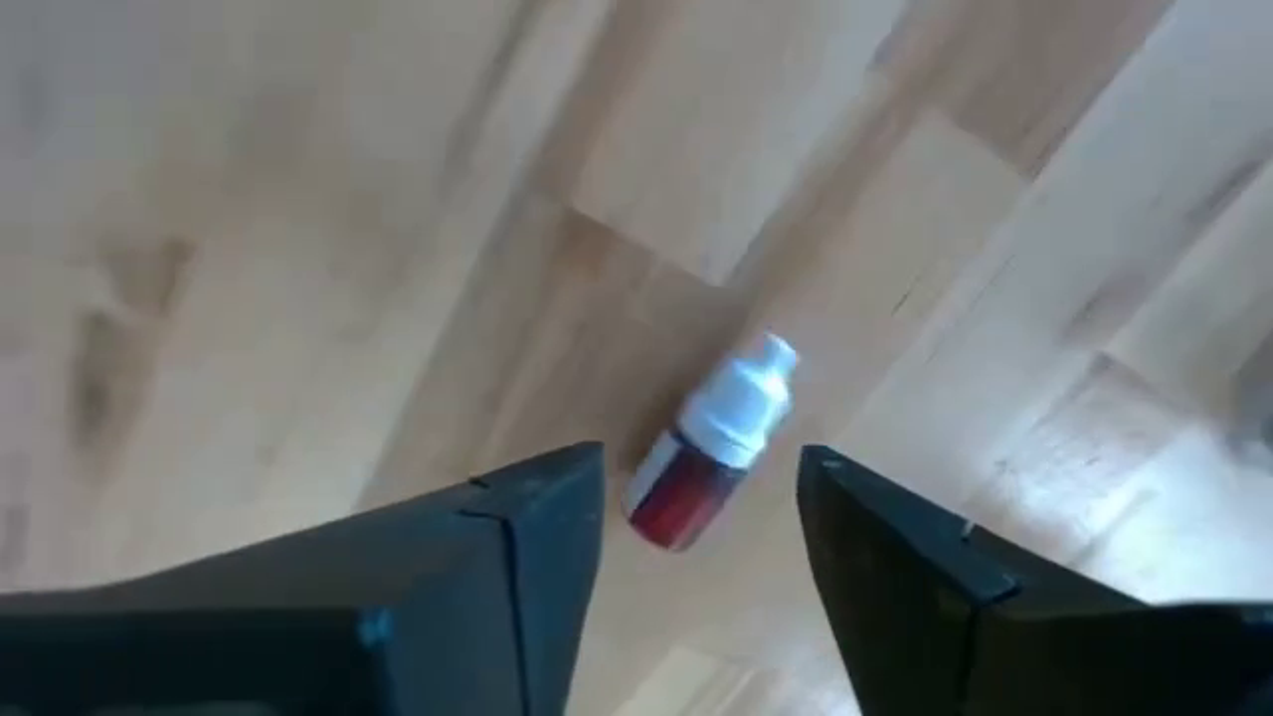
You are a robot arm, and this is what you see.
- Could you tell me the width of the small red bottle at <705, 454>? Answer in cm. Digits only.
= 1.8
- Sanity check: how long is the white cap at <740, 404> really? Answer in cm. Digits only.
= 2.9
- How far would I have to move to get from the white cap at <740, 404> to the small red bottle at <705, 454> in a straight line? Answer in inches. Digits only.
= 0.5
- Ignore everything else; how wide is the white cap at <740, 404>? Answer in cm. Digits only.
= 1.6
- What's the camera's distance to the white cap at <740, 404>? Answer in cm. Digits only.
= 12.8
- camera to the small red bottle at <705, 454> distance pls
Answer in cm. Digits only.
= 13.0
